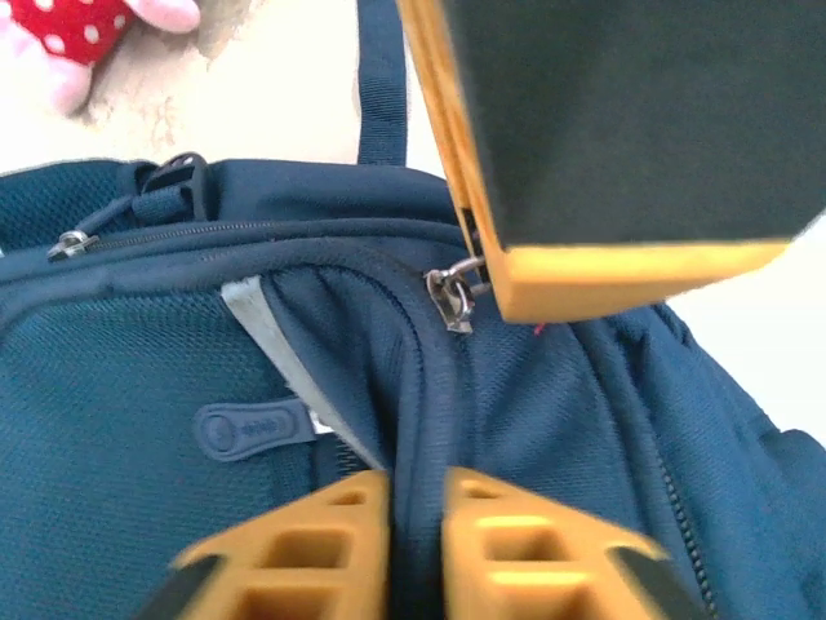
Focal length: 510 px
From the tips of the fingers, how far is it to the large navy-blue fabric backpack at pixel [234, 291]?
Roughly 5.4cm.

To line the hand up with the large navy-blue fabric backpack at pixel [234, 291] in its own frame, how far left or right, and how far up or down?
Left: 3.8cm / up: 2.8cm.

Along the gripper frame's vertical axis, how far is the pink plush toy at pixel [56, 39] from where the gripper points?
Up: 8.3cm.

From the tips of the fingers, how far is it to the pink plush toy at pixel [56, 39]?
Roughly 30.7cm.

